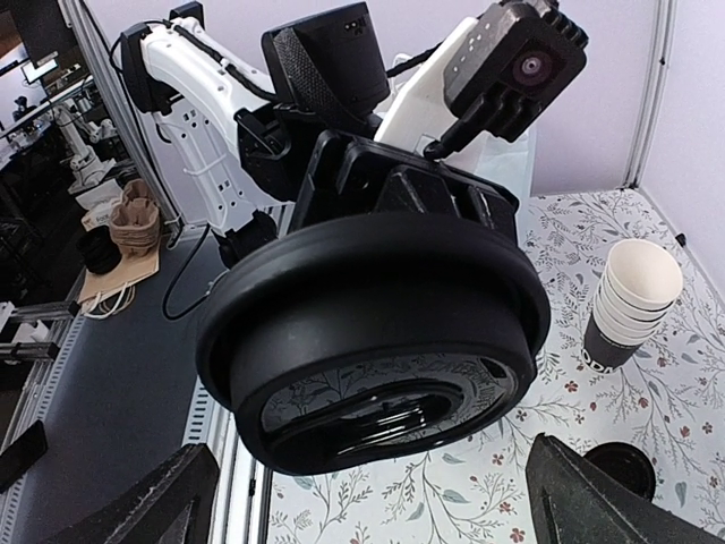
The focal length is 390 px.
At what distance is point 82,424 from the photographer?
48.3 cm

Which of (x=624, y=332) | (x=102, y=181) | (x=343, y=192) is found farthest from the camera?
(x=102, y=181)

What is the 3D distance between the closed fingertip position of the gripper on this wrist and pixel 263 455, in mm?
29

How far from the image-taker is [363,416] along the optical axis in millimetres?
94

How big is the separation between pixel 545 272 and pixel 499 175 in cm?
22.1

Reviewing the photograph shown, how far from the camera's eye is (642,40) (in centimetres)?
50.0

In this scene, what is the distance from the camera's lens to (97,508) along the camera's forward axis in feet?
1.260

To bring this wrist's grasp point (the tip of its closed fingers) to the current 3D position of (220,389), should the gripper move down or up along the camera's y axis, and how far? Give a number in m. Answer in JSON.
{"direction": "up", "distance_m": 0.025}

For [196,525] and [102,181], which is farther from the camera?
[102,181]

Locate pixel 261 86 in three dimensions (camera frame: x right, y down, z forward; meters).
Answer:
(-0.083, -0.147, 0.280)

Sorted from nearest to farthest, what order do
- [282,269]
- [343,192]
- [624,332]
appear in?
1. [282,269]
2. [343,192]
3. [624,332]

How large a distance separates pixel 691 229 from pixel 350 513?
0.727 metres

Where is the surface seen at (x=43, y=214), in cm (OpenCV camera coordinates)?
(-311.2, -52.7, 282.9)

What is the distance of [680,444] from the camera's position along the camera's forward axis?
330mm

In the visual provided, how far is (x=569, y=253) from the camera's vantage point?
0.578 meters

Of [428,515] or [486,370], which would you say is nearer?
[486,370]

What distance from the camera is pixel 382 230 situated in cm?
6.4

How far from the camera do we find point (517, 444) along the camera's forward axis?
1.287 feet

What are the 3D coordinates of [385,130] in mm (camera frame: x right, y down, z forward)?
(9, -58, 156)

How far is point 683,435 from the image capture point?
33.7 centimetres

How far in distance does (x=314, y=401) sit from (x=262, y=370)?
0.61 inches

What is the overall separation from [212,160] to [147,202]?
0.444 meters

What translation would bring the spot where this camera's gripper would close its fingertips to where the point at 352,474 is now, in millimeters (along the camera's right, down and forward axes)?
(-14, 184, 310)

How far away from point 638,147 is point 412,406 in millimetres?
846

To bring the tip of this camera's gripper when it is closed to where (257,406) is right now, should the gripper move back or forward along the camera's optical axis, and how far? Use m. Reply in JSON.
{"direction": "back", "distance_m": 0.025}

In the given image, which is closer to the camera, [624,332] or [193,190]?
[624,332]

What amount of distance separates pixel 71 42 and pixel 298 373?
0.900m
